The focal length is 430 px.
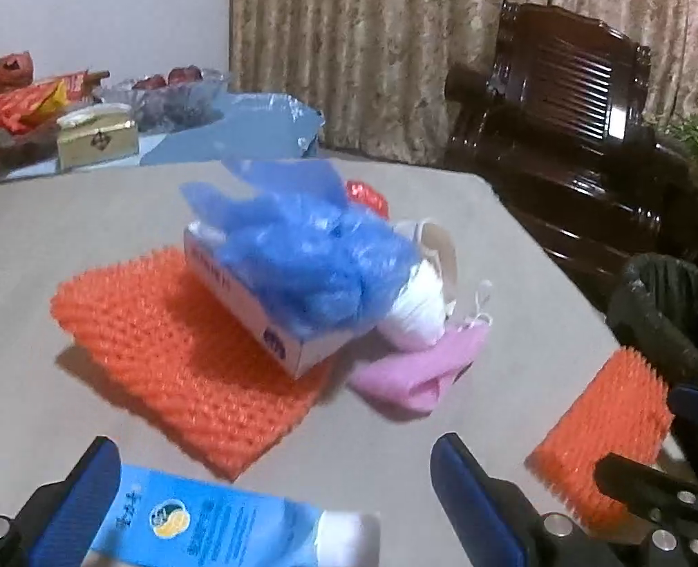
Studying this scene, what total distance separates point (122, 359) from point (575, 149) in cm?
185.5

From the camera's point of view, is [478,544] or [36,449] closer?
[478,544]

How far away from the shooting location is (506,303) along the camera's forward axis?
0.322 meters

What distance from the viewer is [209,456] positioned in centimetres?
17.0

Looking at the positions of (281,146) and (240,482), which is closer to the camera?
(240,482)

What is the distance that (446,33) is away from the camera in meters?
1.827

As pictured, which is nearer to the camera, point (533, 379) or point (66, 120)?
point (533, 379)

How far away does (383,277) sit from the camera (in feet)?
0.616

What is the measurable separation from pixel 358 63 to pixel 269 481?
2274 millimetres

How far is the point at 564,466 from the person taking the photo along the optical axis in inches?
7.13

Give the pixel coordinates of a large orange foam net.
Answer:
[178, 355]

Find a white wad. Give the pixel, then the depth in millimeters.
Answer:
(414,312), 230 millimeters

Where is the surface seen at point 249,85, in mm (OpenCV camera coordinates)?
(-562, -1226, 2349)

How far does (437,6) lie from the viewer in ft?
5.796

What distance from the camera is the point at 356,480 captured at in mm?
183

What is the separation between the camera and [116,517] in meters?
0.142

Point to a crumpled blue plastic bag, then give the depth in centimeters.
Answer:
(303, 243), 17.3 centimeters

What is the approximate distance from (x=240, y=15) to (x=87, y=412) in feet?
8.589

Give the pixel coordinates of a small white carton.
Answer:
[255, 312]

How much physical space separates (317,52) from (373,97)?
0.399 metres

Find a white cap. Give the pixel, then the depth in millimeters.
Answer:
(349,546), 133 millimeters

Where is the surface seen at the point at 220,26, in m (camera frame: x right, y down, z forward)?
(-0.689, -1.557, 2.115)
